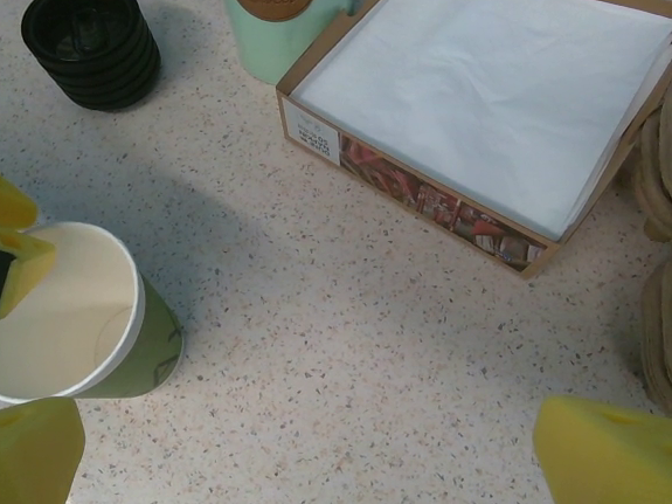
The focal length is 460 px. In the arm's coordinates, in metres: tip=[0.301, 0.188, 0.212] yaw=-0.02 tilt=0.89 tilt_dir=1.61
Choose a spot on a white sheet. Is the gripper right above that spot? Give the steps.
White sheet: pixel (499, 83)
Spot straight below the gripper: (333, 445)
Offset right in the image ≈ 0.132 m
Offset up in the image ≈ 0.242 m
Image right, in the arm's axes = (cos(yaw), sin(yaw)) = (cos(-0.02), sin(-0.02)) = (1.000, -0.020)
Image up, in the arm's axes = (-sin(yaw), cos(yaw)) = (0.020, 1.000)
Move = offset right · image right + offset up · image up = 0.132 · (1.000, -0.020) + 0.242 · (0.020, 1.000) = (0.137, 0.239) m
Target = tip + move = (0.301, 0.188) + (0.137, 0.239) = (0.438, 0.427) m
Distance to move = √(0.137² + 0.239²) = 0.275 m
Lined up (within 0.02 m)? 0.275 ≥ 0.02, so no
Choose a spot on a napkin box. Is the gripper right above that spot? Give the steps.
Napkin box: pixel (520, 249)
Spot straight below the gripper: (333, 445)
Offset right in the image ≈ 0.120 m
Offset up in the image ≈ 0.108 m
Image right, in the arm's axes = (cos(yaw), sin(yaw)) = (cos(-0.02), sin(-0.02)) = (1.000, -0.020)
Image up, in the arm's axes = (-sin(yaw), cos(yaw)) = (0.020, 1.000)
Move = offset right · image right + offset up · image up = 0.120 · (1.000, -0.020) + 0.108 · (0.020, 1.000) = (0.122, 0.106) m
Target = tip + move = (0.301, 0.188) + (0.122, 0.106) = (0.423, 0.294) m
Distance to move = √(0.122² + 0.106²) = 0.162 m
Lined up (within 0.02 m)? 0.162 ≥ 0.02, so no
